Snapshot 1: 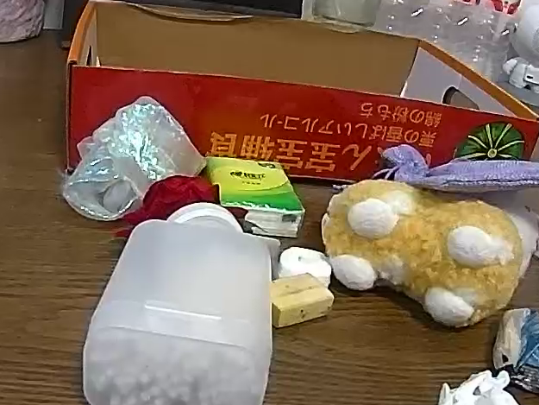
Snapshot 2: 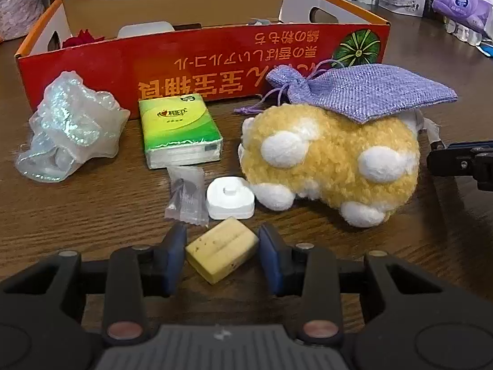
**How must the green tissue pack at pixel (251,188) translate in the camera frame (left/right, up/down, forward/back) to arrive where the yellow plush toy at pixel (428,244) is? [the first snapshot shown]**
right by 8.1 centimeters / down by 3.5 centimeters / back by 7.1 centimeters

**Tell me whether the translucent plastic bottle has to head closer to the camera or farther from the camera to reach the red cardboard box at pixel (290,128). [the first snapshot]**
farther

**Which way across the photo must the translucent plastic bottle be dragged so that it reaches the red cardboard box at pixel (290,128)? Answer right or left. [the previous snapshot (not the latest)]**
right

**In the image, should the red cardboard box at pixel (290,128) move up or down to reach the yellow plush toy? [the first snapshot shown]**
down

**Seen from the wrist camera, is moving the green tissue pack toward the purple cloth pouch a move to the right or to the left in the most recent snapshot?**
right

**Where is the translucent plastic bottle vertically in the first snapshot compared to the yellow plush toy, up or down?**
down

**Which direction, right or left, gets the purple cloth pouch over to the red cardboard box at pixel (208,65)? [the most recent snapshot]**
left

